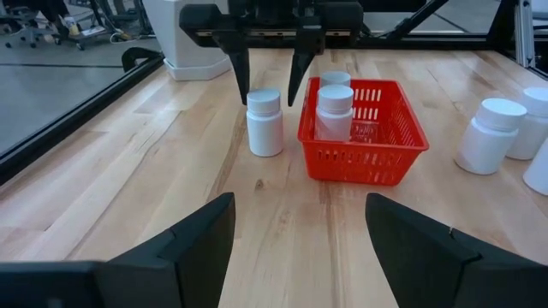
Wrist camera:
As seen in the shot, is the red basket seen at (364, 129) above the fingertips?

Yes.

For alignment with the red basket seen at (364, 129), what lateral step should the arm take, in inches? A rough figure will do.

4 in right.

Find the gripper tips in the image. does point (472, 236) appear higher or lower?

Lower.

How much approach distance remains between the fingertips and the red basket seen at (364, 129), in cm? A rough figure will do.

25 cm.

